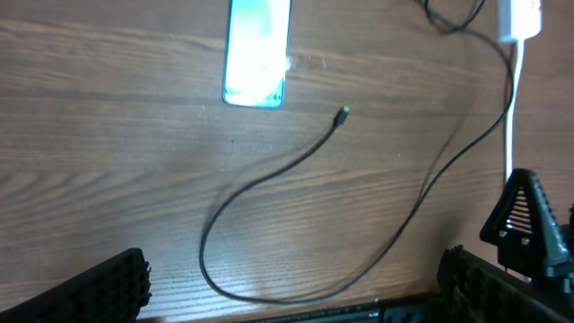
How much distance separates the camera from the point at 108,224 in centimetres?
34.0

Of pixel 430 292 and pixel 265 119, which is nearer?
pixel 265 119

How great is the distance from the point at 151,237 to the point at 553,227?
40.7cm

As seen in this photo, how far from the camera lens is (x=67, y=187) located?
1.069 feet

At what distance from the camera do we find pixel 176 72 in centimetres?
34.6

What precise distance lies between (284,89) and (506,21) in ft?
1.221

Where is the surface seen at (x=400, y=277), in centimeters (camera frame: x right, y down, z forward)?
(17.7, 18.2, 45.7)

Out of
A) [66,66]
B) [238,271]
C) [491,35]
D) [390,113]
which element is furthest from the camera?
[491,35]

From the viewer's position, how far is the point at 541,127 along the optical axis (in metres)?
0.509

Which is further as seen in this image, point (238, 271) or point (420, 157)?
point (420, 157)

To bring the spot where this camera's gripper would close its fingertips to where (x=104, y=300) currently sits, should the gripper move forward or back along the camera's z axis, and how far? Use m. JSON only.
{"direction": "back", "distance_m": 0.020}

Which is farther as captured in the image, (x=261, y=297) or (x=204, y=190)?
(x=261, y=297)

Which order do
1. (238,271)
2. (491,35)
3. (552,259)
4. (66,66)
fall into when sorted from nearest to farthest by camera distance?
(552,259), (66,66), (238,271), (491,35)

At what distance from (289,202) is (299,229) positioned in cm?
4.1

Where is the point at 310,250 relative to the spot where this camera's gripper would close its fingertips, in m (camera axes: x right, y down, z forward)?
(0.033, 0.092, 0.317)

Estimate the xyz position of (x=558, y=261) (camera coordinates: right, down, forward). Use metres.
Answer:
(0.221, 0.081, 0.237)

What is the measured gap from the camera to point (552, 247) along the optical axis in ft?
0.783

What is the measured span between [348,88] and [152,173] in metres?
0.278

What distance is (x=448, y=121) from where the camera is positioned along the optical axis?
0.456 meters

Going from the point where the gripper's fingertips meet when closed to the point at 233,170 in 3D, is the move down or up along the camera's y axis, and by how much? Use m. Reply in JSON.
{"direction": "up", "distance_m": 0.023}

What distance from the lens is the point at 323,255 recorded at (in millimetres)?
418

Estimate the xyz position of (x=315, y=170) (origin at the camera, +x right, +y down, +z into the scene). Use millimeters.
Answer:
(38, 12, 404)

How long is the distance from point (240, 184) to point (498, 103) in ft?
1.446

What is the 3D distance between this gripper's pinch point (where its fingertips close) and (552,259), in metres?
0.264

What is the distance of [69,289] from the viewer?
0.221 feet

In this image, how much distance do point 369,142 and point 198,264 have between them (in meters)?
0.287

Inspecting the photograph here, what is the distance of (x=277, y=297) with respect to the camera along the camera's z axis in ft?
1.329
